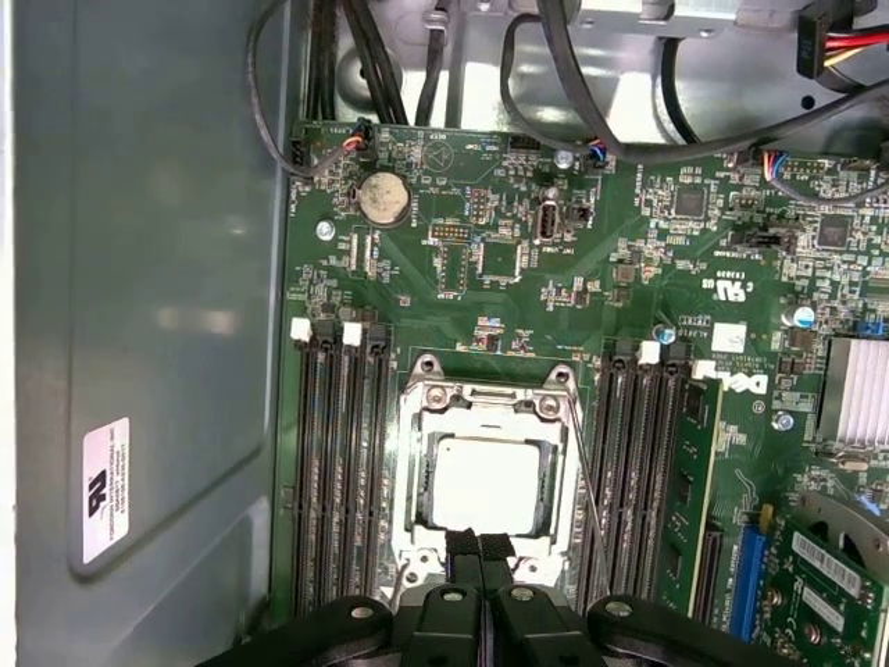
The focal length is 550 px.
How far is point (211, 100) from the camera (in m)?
0.159
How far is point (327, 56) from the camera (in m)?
0.233
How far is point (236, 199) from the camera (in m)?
0.183
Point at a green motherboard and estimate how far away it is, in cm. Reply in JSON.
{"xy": [470, 250], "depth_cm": 22.4}
